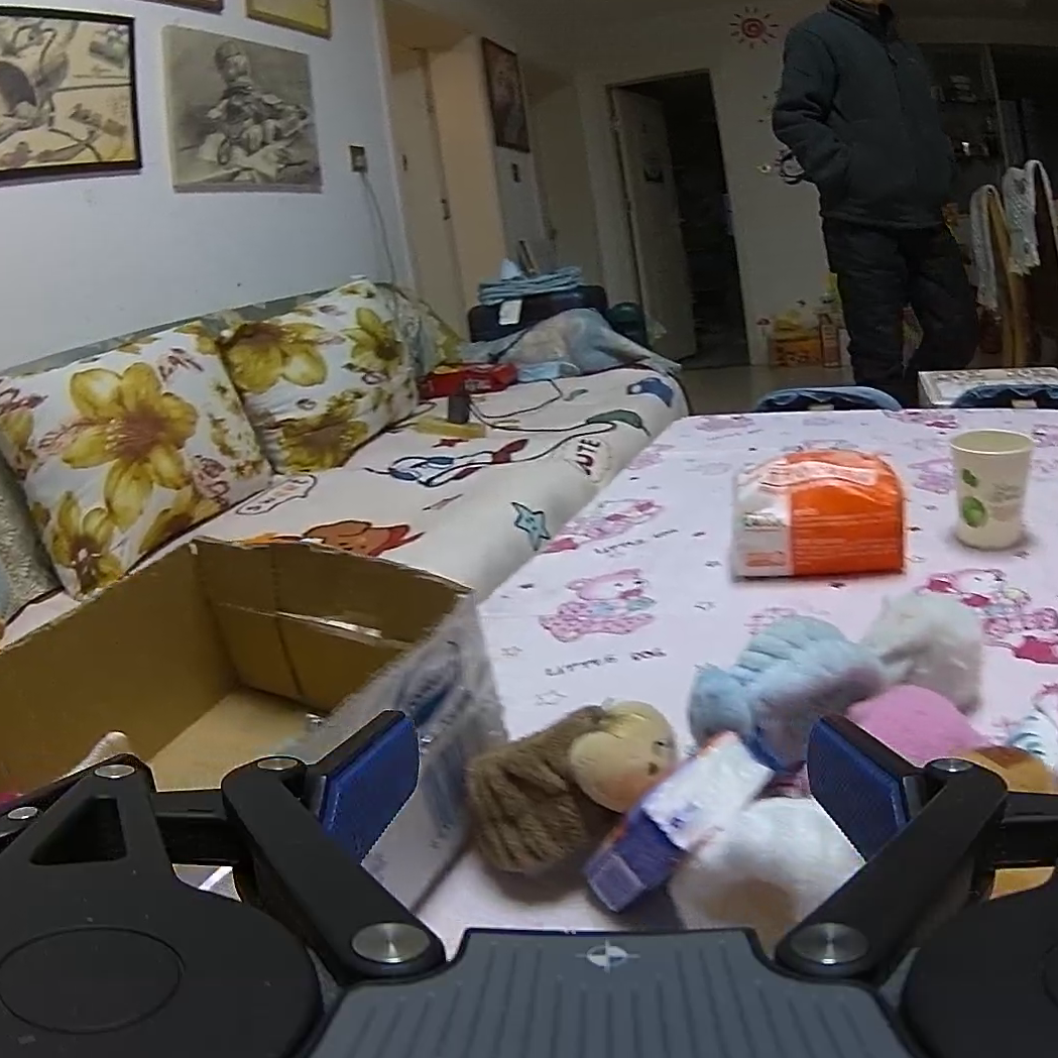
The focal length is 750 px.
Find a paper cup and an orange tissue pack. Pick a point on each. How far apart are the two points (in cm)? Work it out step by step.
Paper cup: at (989, 458), depth ≈ 46.6 cm
Orange tissue pack: at (810, 512), depth ≈ 47.6 cm
Offset in the image plane ≈ 13.5 cm
Depth offset = 47.6 - 46.6 = 1.0 cm
Straight-line distance = √(offset in the image plane² + depth offset²) = √(13.5² + 1.0²) = 13.5 cm
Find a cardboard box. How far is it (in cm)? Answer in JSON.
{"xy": [228, 654], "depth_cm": 38.6}
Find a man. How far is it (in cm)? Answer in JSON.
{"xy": [855, 112], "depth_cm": 135.8}
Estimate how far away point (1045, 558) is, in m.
0.462
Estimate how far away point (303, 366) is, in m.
1.332
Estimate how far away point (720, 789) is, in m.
0.226
